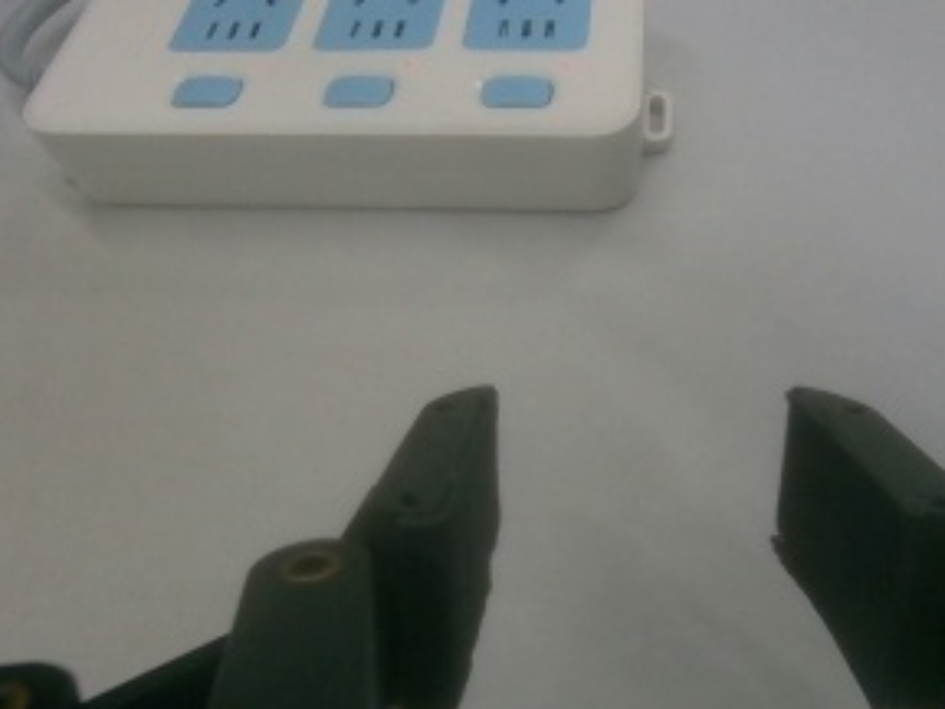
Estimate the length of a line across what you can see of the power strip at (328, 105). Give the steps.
Actual size ≈ 17.9 cm
Opposite edges: (27, 105), (671, 105)
Apparent size = 671 - 27 = 644 px
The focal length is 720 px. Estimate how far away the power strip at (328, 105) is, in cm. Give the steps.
Depth = focal length * actual size / apparent size = 720 * 17.9 / 644 = 20.0 cm
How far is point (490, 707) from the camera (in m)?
0.143
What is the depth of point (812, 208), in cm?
20.1
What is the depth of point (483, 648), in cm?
14.8
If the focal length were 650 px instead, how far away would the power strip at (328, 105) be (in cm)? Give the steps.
Depth = focal length * actual size / apparent size = 650 * 17.9 / 644 = 18.1 cm
